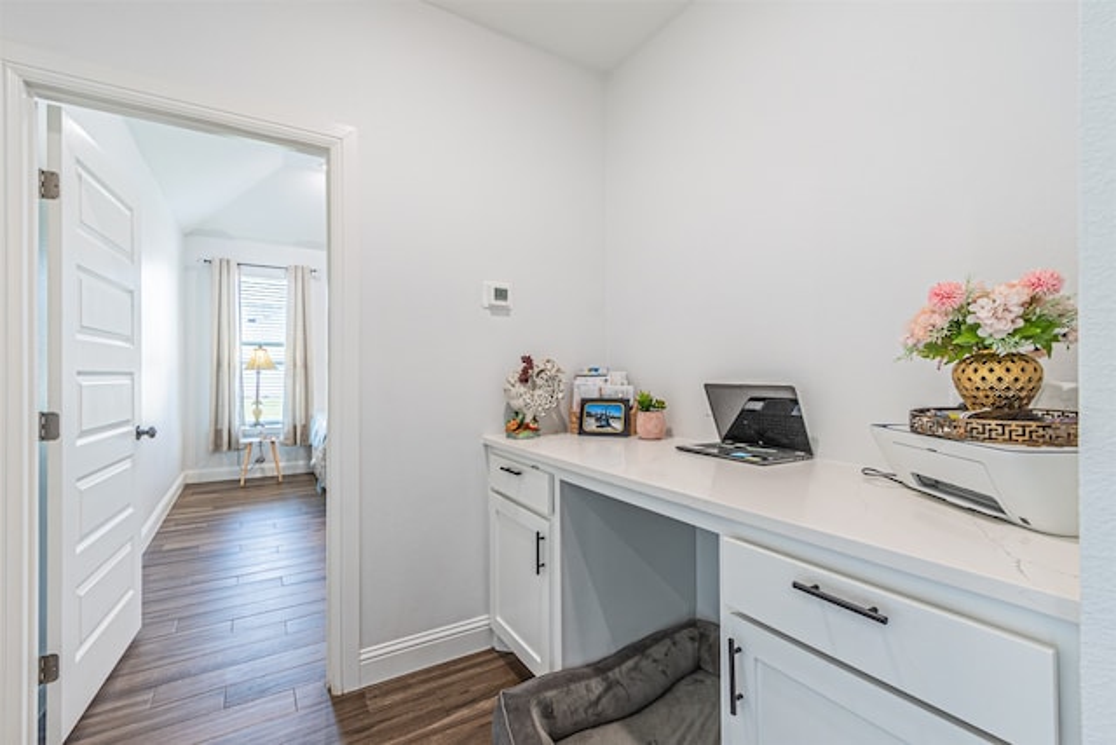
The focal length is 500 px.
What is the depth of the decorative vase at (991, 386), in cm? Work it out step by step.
Opposite edges: (951, 378), (1044, 378)
Real size ≈ 18.2 cm
Size in pixels = 1044 - 951 = 93 px
Depth = focal length × real size / size in pixels = 500 × 18.2 / 93 = 97.8 cm
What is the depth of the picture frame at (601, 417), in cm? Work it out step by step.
Opposite edges: (578, 417), (630, 417)
Real size ≈ 23.0 cm
Size in pixels = 630 - 578 = 52 px
Depth = focal length × real size / size in pixels = 500 × 23.0 / 52 = 221.2 cm
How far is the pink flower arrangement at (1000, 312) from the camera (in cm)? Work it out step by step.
Opposite edges: (907, 325), (1077, 310)
Real size ≈ 32.4 cm
Size in pixels = √((1077 - 907)² + (325 - 310)²) = 171 px
Depth = focal length × real size / size in pixels = 500 × 32.4 / 171 = 94.7 cm
